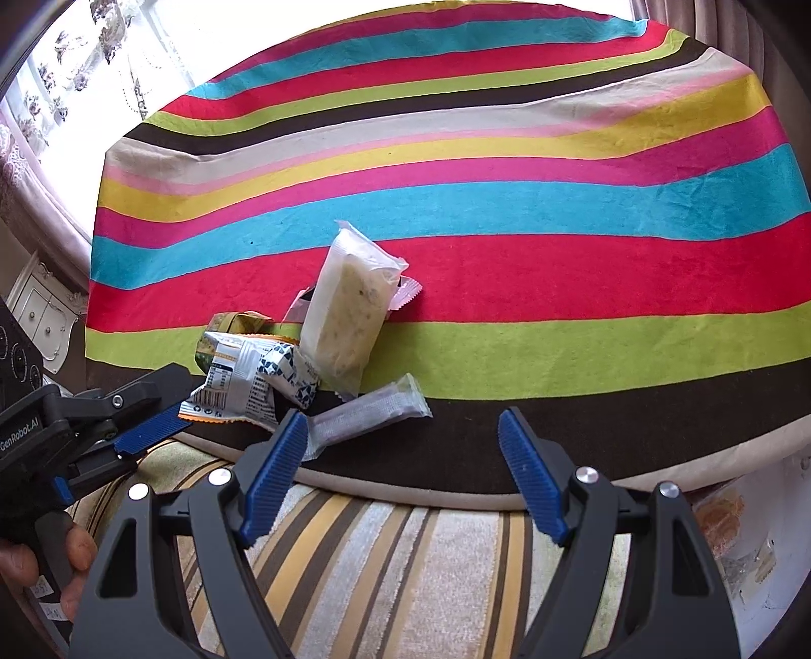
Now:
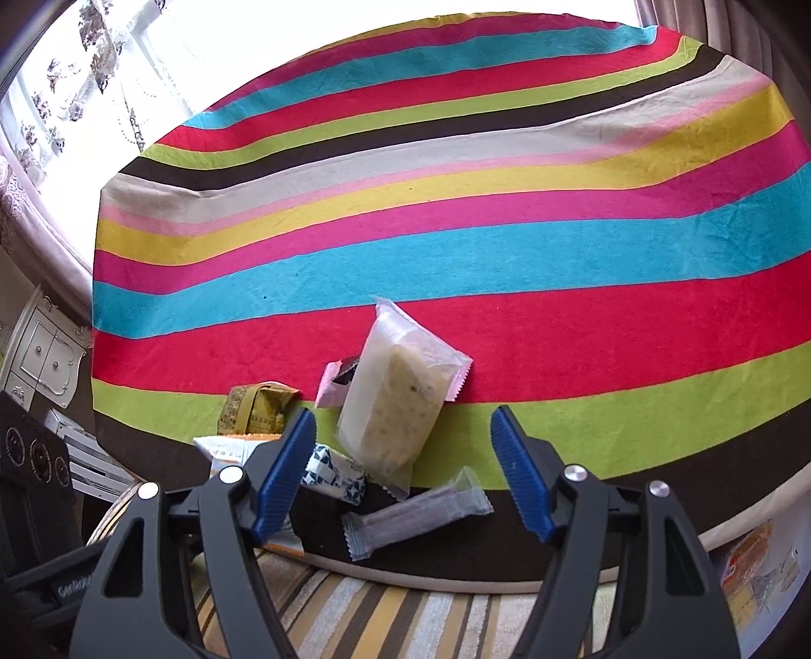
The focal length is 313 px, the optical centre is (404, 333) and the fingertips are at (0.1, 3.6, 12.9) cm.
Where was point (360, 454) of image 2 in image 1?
[316, 358]
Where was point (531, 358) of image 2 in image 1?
[477, 286]
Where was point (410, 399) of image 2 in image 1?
[358, 302]
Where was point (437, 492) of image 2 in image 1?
[380, 392]
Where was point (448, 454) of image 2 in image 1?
[395, 363]
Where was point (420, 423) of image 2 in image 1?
[365, 324]
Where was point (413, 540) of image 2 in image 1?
[356, 437]
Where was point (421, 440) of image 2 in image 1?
[369, 344]
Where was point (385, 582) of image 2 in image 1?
[330, 486]
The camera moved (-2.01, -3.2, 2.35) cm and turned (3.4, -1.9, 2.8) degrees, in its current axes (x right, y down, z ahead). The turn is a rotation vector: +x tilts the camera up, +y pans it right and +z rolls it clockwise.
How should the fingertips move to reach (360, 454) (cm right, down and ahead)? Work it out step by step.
In image 1: (316, 358)
Lens distortion: too large to triangulate
Estimated depth ≈ 13.8 cm
Right of the camera ≈ -2.1 cm
Down from the camera ≈ 5.7 cm
Offset = (right, down, depth) - fingertips = (-2.1, 5.7, 13.8) - (0.1, 3.6, 12.9) = (-2.2, 2.1, 0.9) cm
Would the fingertips close on that exact spot? no
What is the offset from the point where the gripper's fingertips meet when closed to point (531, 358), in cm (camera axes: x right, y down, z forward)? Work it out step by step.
In image 1: (477, 286)
Lens distortion: small
Without the rotation = (477, 286) rotated by (-3.4, 1.9, -2.8) degrees = (486, 301)
Parallax in y = 301 - 358 = -57 px
Pixels from centre = 301 - 333 = -32 px
Depth = (focal length · move down - pixels from centre · move ahead) / parallax = (313 · (-3.2) - (-32) · 2.35) / (-57) = (-1001.6 - (-75.2)) / (-57) = -926.4 / (-57) = 16.3 cm
Right of the camera ≈ 7.0 cm
Down from the camera ≈ 1.3 cm
Offset = (right, down, depth) - fingertips = (7.0, 1.3, 16.3) - (0.1, 3.6, 12.9) = (6.9, -2.3, 3.4) cm
Would the fingertips close on that exact spot? no
